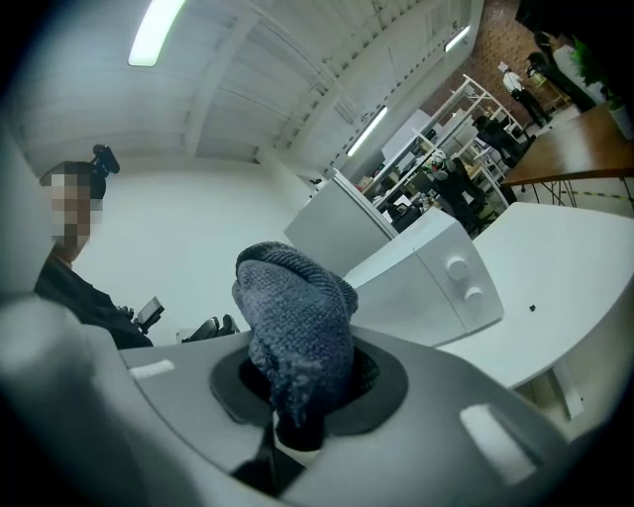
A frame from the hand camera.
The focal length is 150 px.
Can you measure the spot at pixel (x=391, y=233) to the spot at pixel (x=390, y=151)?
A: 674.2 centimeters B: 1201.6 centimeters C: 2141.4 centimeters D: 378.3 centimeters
D
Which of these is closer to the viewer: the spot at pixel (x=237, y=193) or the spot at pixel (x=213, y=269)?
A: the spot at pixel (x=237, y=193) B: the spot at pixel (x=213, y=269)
B
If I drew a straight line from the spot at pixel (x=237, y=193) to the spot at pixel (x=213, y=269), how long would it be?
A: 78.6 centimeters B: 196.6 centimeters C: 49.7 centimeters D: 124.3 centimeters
A
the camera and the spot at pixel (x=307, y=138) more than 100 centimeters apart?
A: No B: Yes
B
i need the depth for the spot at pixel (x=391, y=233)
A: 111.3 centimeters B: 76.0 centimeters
B
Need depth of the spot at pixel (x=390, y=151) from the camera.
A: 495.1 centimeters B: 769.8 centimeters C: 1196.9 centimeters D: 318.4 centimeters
D
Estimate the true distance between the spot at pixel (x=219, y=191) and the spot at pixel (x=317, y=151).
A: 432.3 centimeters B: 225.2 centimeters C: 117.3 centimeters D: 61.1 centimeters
B
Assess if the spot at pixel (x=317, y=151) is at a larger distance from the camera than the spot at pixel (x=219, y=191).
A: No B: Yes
B
